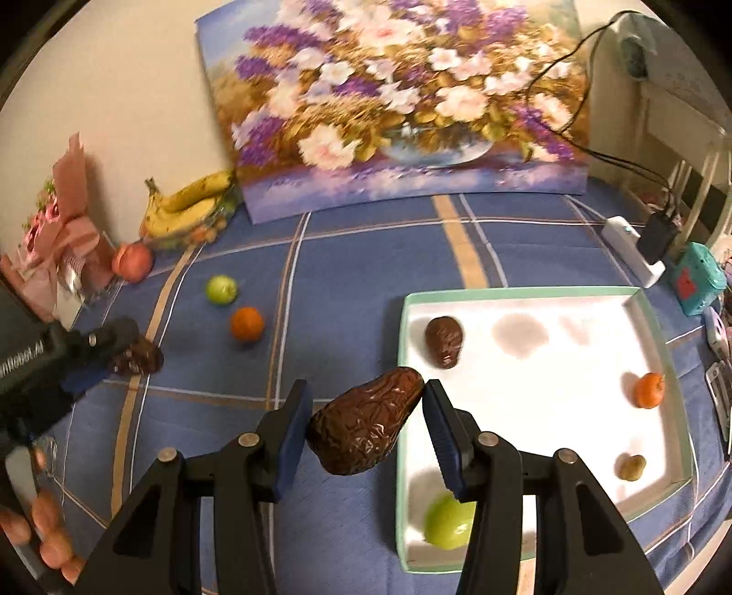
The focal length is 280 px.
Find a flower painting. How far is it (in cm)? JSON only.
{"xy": [341, 102], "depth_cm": 29.8}
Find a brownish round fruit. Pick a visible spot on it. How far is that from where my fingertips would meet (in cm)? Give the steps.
Where the fingertips would meet: pixel (366, 391), depth ~ 12.9 cm
Brownish round fruit: pixel (247, 323), depth ~ 26.9 cm
Forward = object depth - fingertip depth = 26.9 - 12.9 = 14.0 cm
Right of the fingertips ~ -12.0 cm
Down from the fingertips ~ -2.7 cm
Straight-line distance = sqrt(forward**2 + right**2 + down**2) = sqrt(14.0**2 + (-12.0)**2 + (-2.7)**2) = 18.6 cm
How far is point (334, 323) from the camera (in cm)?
28.0
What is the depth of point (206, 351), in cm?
28.7
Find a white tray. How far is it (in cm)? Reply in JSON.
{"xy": [547, 370], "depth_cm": 21.1}
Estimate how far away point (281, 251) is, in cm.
36.2
